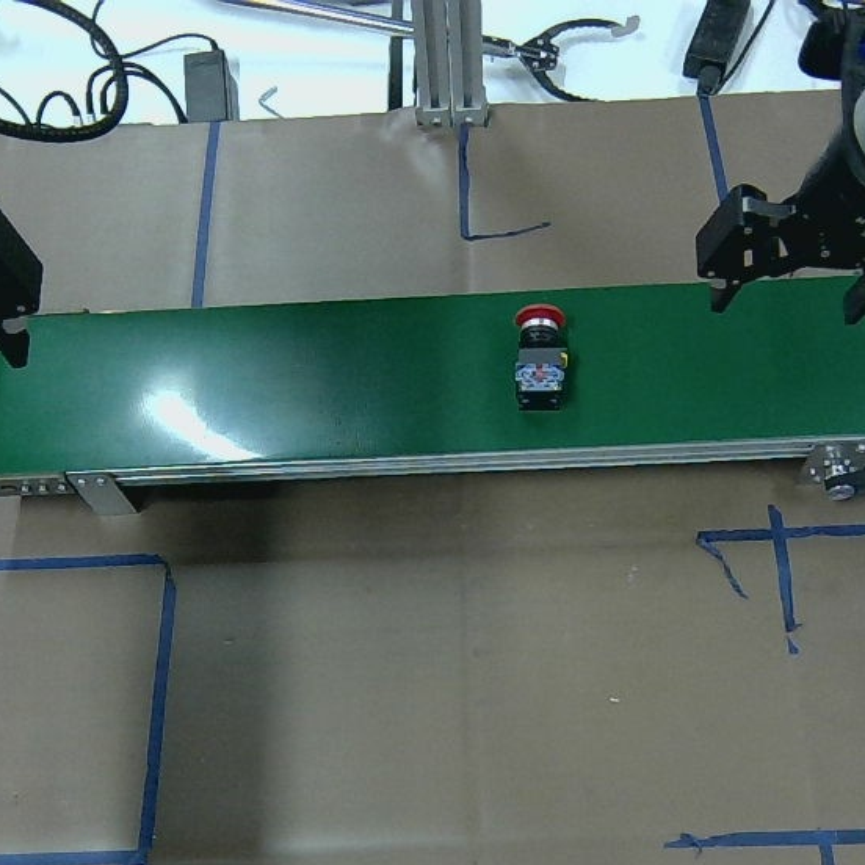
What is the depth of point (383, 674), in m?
0.843
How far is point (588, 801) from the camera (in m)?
0.795
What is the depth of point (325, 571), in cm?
87.8
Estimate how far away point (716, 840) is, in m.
0.777
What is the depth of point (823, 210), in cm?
58.9
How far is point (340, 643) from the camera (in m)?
0.858
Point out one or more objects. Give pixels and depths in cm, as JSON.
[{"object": "aluminium frame post", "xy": [447, 35], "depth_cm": 97.4}, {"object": "black power adapter", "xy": [210, 83], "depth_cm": 120.9}]
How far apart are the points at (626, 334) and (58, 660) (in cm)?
52.0
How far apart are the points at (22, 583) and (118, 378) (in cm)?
18.6
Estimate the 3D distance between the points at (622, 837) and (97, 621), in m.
0.440
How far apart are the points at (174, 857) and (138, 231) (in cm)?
59.2
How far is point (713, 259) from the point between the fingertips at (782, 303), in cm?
9.3
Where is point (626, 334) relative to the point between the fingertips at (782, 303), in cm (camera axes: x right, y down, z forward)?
-7.7, -1.3, 15.9
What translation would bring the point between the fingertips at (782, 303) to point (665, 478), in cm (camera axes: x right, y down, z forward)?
-4.1, 10.1, 18.2
